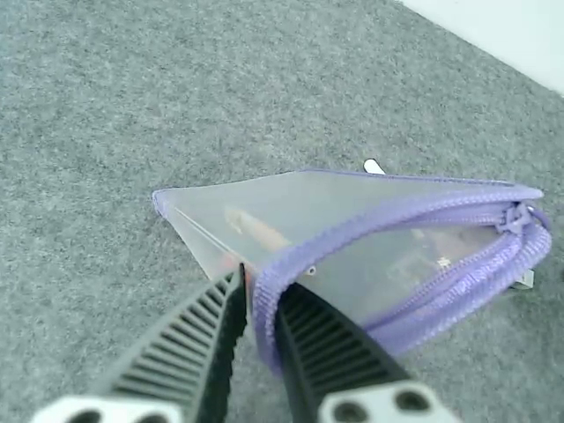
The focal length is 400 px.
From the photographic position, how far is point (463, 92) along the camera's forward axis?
43.0cm

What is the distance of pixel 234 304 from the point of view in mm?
117

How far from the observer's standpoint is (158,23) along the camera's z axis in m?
0.35

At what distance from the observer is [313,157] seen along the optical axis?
34.9 centimetres

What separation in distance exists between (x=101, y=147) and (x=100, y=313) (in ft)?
0.40

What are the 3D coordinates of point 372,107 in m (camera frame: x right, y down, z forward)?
(0.089, -0.100, 0.387)

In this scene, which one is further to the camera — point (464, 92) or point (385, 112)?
point (464, 92)

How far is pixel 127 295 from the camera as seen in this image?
267 millimetres

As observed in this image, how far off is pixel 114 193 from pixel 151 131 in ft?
0.19

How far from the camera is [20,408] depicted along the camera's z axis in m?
0.23

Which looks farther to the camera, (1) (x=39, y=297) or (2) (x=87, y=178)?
(2) (x=87, y=178)

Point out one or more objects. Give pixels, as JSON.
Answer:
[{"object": "zipper slider", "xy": [522, 216]}]

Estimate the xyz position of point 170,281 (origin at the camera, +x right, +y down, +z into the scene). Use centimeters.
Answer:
(-7.7, 5.0, 27.9)

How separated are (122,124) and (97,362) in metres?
0.17

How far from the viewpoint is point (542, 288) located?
1.204 feet

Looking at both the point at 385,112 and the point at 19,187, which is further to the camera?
the point at 385,112

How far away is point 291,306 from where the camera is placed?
114 millimetres

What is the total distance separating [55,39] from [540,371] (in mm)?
484
